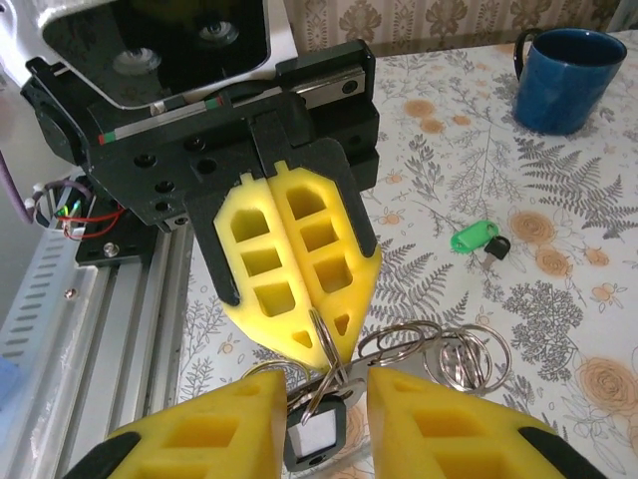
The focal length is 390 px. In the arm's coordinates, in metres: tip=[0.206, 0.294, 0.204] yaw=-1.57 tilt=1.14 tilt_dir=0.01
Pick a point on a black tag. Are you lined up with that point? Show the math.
Black tag: pixel (319, 439)
Where the gripper would land if lowered vertically: (328, 417)
Error right in the image ≈ -0.003 m
Error up in the image ≈ -0.004 m
Image right, in the arm's axes = (cos(yaw), sin(yaw)) = (cos(-1.57), sin(-1.57)) = (0.001, -1.000)
Image up, in the arm's axes = (-sin(yaw), cos(yaw)) = (1.000, 0.001)
Move = error right × image right + error up × image up = -0.003 × (0.001, -1.000) + (-0.004) × (1.000, 0.001) = (-0.004, 0.003) m
New position = tip + move = (0.206, 0.294) + (-0.004, 0.003) = (0.202, 0.297) m
Length of the move = √((-0.004)² + 0.003²) = 0.005 m
Lined up (within 0.02 m)? 0.005 < 0.02, so yes
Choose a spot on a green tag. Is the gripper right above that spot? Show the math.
Green tag: pixel (474, 238)
Where the gripper would land if lowered vertically: (328, 417)
Error right in the image ≈ 0.134 m
Error up in the image ≈ 0.194 m
Image right, in the arm's axes = (cos(yaw), sin(yaw)) = (cos(-1.57), sin(-1.57)) = (0.001, -1.000)
Image up, in the arm's axes = (-sin(yaw), cos(yaw)) = (1.000, 0.001)
Move = error right × image right + error up × image up = 0.134 × (0.001, -1.000) + 0.194 × (1.000, 0.001) = (0.194, -0.134) m
New position = tip + move = (0.206, 0.294) + (0.194, -0.134) = (0.400, 0.160) m
Length of the move = √(0.194² + (-0.134)²) = 0.236 m
Lined up (within 0.02 m)? 0.236 ≥ 0.02, so no
